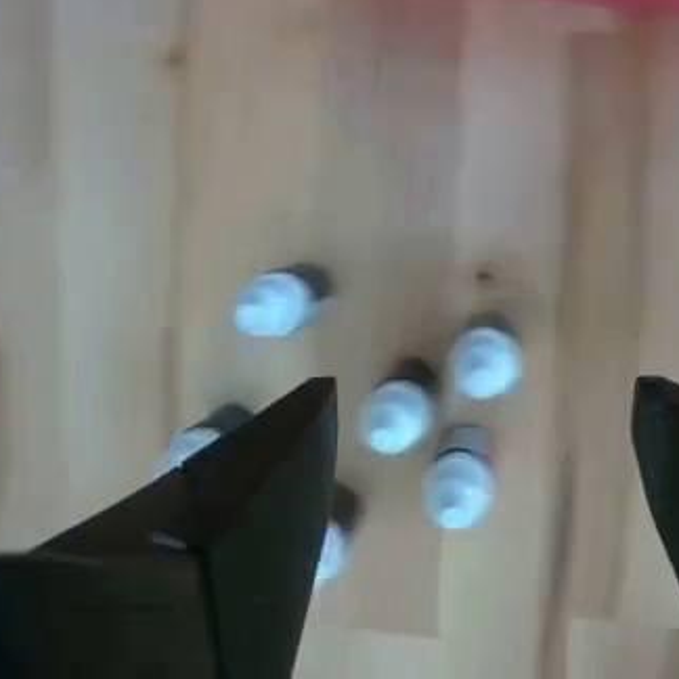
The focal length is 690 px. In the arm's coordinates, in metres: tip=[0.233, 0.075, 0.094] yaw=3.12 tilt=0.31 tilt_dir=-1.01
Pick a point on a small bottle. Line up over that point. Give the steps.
Small bottle: pixel (460, 478)
Going straight down, the gripper lands at: (528, 325)
Gap right in the picture ≈ -0.015 m
Gap up in the picture ≈ -0.036 m
Picture right, in the arm's axes = (cos(yaw), sin(yaw)) = (cos(3.12), sin(3.12)) = (-1.000, 0.022)
Picture up, in the arm's axes = (-sin(yaw), cos(yaw)) = (-0.022, -1.000)
Move = gap right × picture right + gap up × picture up = -0.015 × (-1.000, 0.022) + (-0.036) × (-0.022, -1.000) = (0.016, 0.036) m
Goal = tip + move = (0.233, 0.075) + (0.016, 0.036) = (0.249, 0.111) m
Distance to move = √(0.016² + 0.036²) = 0.039 m
Lined up before moving (within 0.02 m)? 0.039 ≥ 0.02, so no
